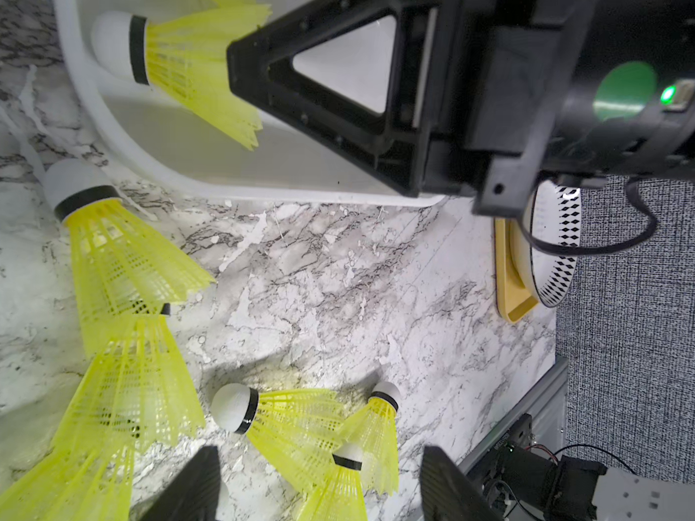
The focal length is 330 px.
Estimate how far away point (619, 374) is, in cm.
62.5
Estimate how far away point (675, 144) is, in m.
0.099
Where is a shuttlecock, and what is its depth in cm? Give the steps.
Position in the image: (289, 423)
Endpoints: (258, 450), (309, 389)
Size in pixels = √((309 - 258)² + (450 - 389)²) = 80 px
Physical size ≈ 5.0 cm
Distance from the camera = focal length · physical size / size in pixels = 330 · 5.0 / 80 = 20.6 cm
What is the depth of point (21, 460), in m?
0.157
